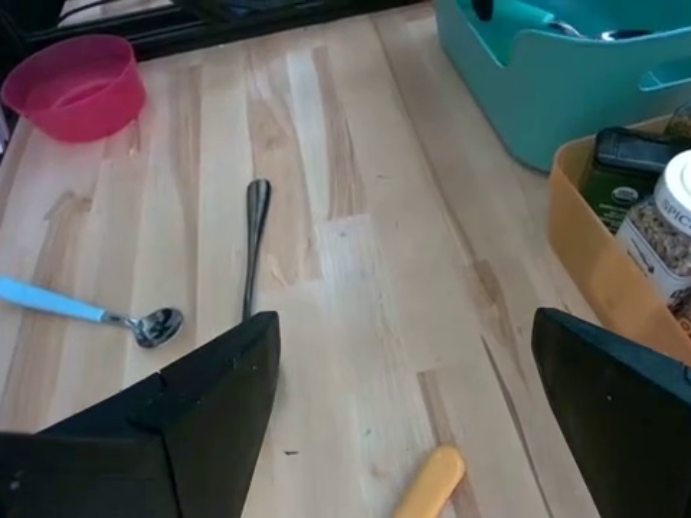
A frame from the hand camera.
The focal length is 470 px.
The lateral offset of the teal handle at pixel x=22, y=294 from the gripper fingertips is 25 cm to the left.
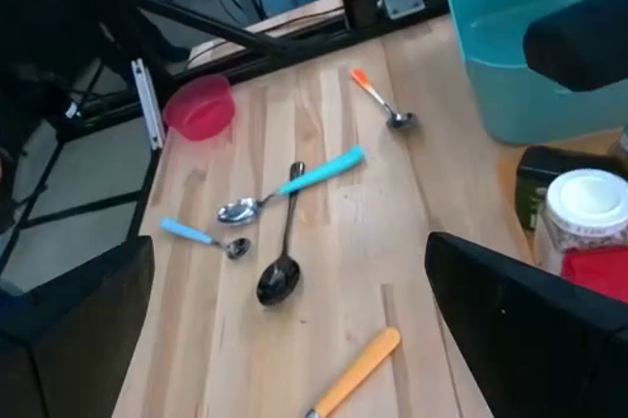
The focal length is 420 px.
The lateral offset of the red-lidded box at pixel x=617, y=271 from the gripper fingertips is 21 cm to the right.
